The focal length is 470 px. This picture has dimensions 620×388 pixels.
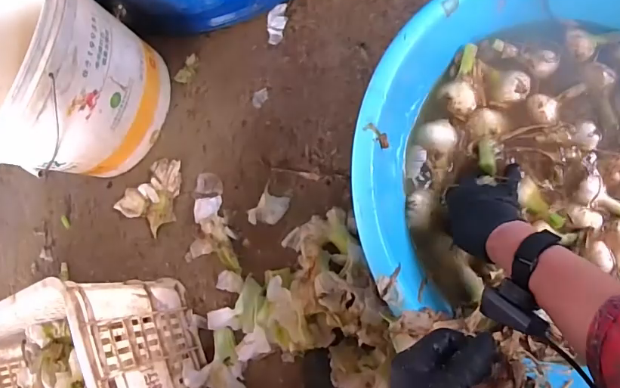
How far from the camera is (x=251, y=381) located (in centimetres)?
70.7

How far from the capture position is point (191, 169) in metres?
0.768

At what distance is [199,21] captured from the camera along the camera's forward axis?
0.795 m

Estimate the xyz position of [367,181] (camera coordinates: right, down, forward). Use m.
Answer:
(0.059, -0.013, 0.484)

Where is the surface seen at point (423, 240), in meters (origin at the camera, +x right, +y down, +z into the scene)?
(0.136, 0.056, 0.547)

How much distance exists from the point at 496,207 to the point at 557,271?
13.4 cm

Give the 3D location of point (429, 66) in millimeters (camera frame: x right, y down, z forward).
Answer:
(140, -159, 547)

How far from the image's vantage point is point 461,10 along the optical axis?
0.503m

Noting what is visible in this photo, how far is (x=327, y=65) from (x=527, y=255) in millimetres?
462

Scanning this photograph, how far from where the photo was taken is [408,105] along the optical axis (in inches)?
21.54

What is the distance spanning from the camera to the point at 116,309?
569 millimetres

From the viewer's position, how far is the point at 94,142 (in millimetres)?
666

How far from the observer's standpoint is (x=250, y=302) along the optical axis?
0.693 m

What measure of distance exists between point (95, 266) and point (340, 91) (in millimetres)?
549

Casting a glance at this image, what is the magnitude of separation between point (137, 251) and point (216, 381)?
265 mm

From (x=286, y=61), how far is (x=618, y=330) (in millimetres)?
632

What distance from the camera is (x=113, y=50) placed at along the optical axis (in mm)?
635
